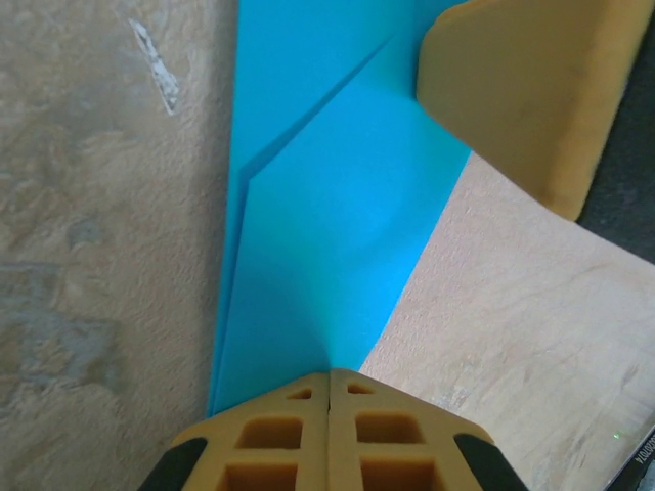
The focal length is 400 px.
| Distance (the surface at [445, 146], the surface at [181, 247]) | 6.2 centimetres. |
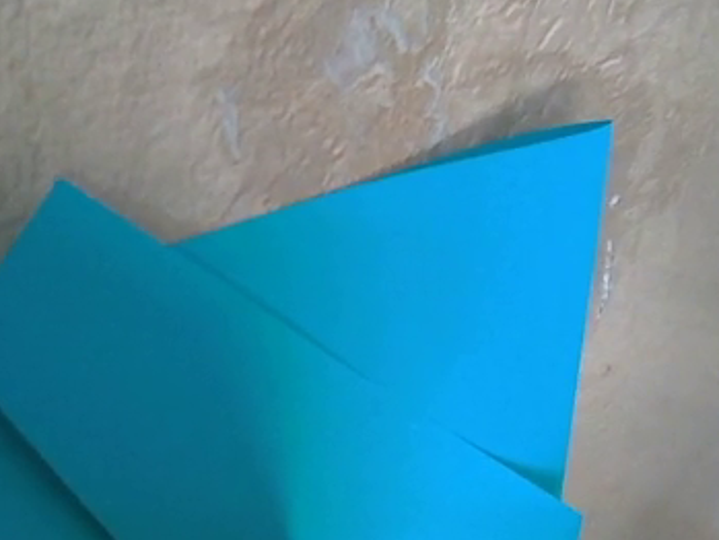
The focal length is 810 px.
| Distance (the surface at [553, 205], the surface at [466, 223]) | 1.6 centimetres. |
